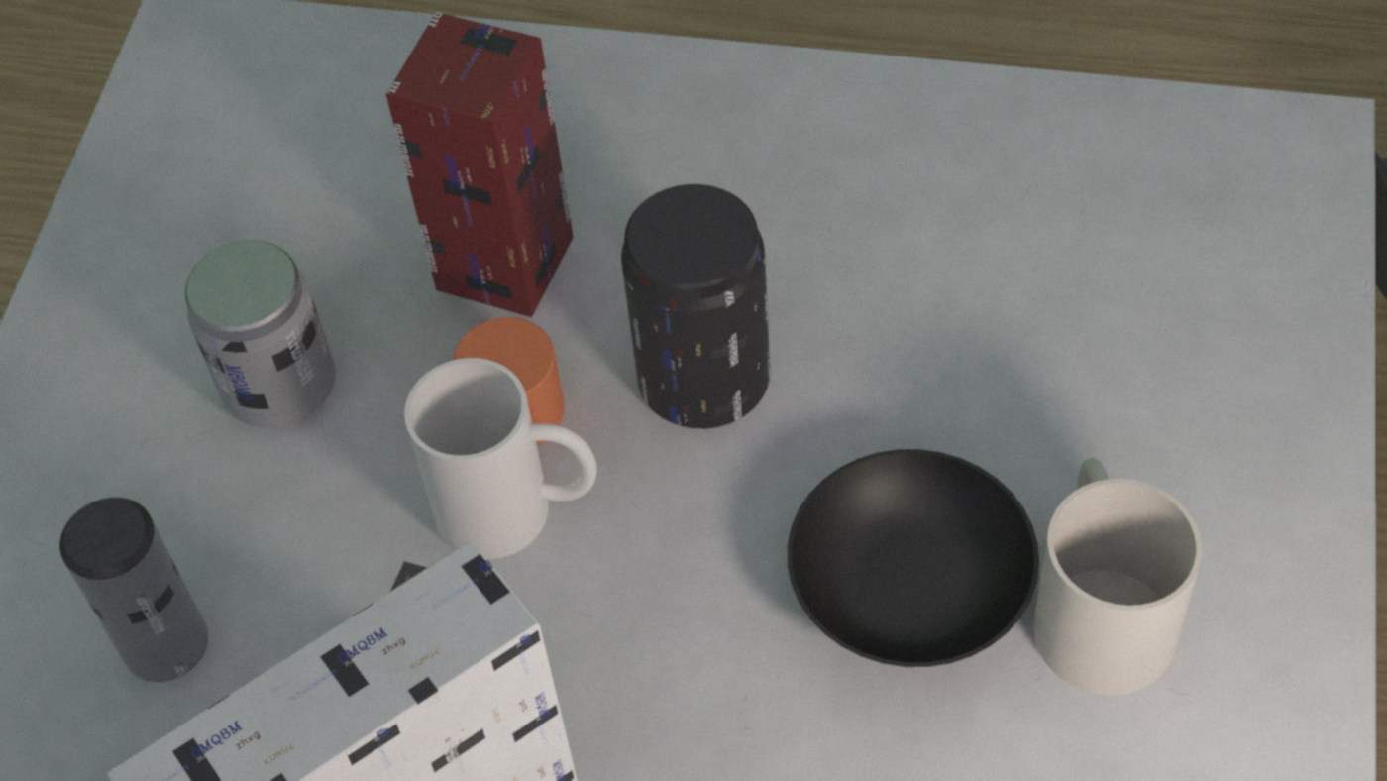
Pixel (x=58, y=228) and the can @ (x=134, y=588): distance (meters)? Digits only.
0.40
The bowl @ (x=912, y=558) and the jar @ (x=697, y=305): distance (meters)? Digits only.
0.21
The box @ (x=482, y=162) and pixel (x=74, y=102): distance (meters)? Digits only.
1.35
